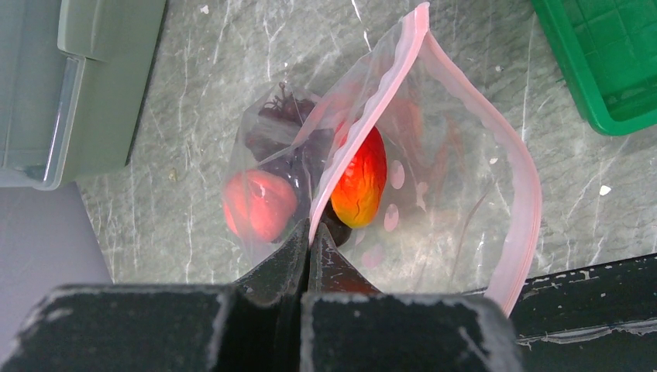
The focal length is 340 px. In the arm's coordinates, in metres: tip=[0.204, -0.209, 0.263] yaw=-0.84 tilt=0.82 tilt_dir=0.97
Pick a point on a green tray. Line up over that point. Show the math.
Green tray: at (600, 31)
Spot straight below the gripper: (363, 192)
Error right in the image ≈ 0.210 m
Error up in the image ≈ 0.152 m
Image right, in the arm's axes = (cos(yaw), sin(yaw)) = (cos(-0.84), sin(-0.84)) = (0.667, -0.745)
Image up, in the arm's axes = (-sin(yaw), cos(yaw)) = (0.745, 0.667)
Move = error right × image right + error up × image up = 0.210 × (0.667, -0.745) + 0.152 × (0.745, 0.667) = (0.253, -0.055) m
Goal = tip + move = (0.204, -0.209) + (0.253, -0.055) = (0.457, -0.264) m
Length of the move = √(0.253² + (-0.055)²) = 0.259 m
Lined up before the move (within 0.02 m)? 0.259 ≥ 0.02, so no
